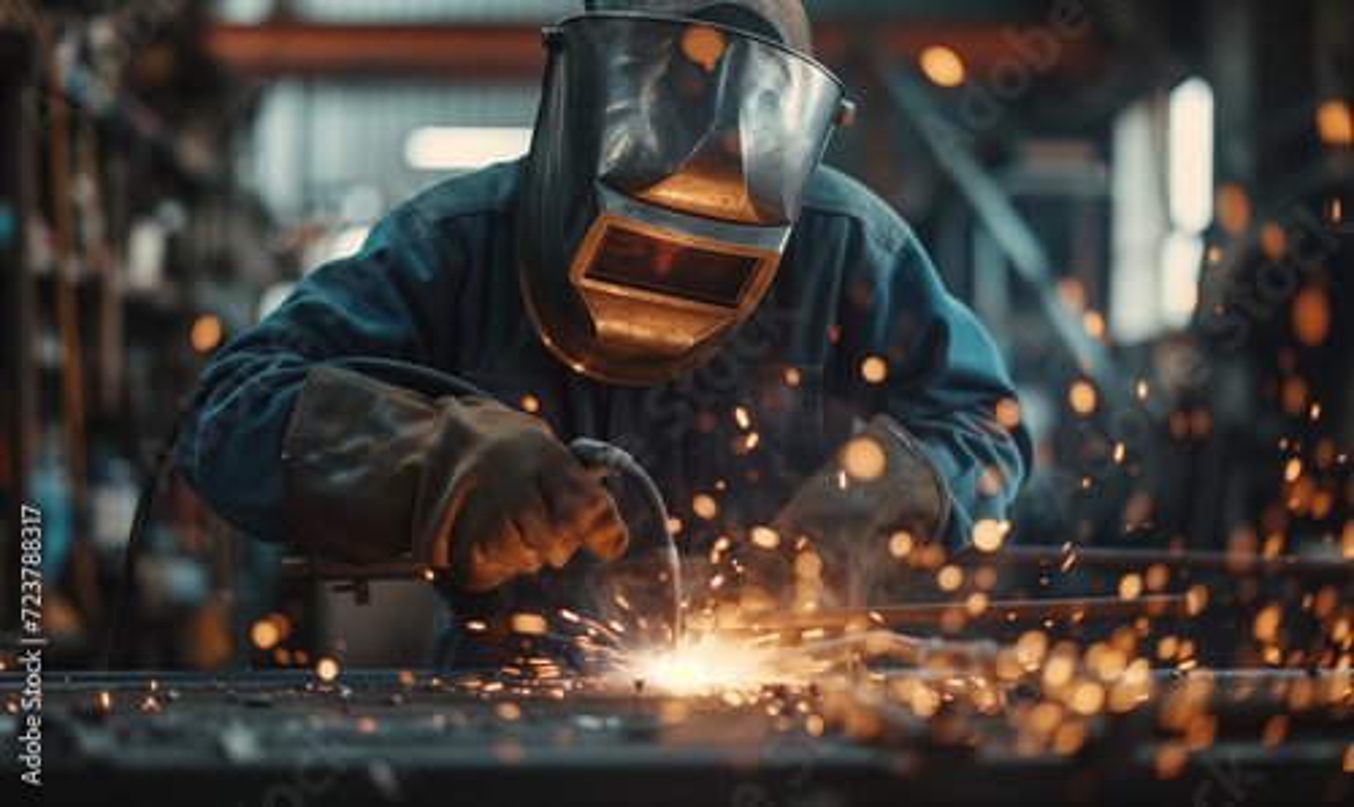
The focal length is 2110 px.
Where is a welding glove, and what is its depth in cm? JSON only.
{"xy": [437, 483], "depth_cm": 145.4}
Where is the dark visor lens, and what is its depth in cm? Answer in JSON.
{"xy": [672, 269], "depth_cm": 154.2}
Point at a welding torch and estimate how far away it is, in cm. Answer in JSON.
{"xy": [659, 518], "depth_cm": 145.6}
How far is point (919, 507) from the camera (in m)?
1.686
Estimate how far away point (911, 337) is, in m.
1.854
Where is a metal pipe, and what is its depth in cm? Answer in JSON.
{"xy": [987, 616], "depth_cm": 145.4}
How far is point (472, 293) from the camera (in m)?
1.783
